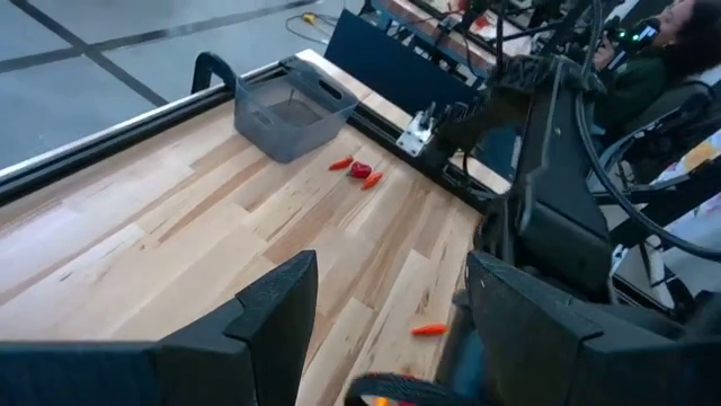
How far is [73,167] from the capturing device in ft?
1.430

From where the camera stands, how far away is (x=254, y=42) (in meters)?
2.599

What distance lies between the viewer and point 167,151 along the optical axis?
0.518 m

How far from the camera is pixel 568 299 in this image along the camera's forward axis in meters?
0.075

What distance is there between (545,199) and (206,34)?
270.7 cm

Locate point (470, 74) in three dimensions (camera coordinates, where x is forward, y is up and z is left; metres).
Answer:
(1.641, 0.591, -0.486)

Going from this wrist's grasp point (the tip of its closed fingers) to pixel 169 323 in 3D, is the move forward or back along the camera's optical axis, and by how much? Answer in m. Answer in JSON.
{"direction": "forward", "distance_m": 0.266}

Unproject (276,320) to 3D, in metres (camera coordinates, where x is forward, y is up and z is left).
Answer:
(0.070, -0.022, 0.017)

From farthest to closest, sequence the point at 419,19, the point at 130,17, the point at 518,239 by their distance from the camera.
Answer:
the point at 130,17
the point at 419,19
the point at 518,239

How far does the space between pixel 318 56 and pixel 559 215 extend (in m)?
0.792

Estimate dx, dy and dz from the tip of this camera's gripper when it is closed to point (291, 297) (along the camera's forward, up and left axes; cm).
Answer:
(-3.1, -0.1, 2.5)

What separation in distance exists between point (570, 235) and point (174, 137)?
53.3 cm

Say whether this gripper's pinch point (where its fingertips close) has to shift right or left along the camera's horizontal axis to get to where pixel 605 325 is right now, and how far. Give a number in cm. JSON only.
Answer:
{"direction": "right", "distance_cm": 3.2}

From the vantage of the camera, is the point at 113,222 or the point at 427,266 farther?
the point at 427,266

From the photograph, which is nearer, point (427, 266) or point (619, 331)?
point (619, 331)

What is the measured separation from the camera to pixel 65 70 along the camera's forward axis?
171.1cm

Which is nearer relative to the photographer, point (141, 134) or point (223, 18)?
point (141, 134)

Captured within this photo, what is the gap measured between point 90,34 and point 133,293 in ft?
7.317

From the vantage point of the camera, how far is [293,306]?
8.1 cm

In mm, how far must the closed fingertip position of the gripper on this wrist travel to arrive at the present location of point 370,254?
445

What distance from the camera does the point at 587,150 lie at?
28.4 centimetres

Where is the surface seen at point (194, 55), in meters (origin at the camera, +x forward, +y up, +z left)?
(2.203, 0.912, 1.024)

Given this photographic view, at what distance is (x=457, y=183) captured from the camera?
747mm

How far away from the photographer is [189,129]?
22.24 inches

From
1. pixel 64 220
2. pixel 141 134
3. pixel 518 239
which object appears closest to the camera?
pixel 518 239

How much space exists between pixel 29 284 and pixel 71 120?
157.9 cm

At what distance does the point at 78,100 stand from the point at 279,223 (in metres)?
1.686
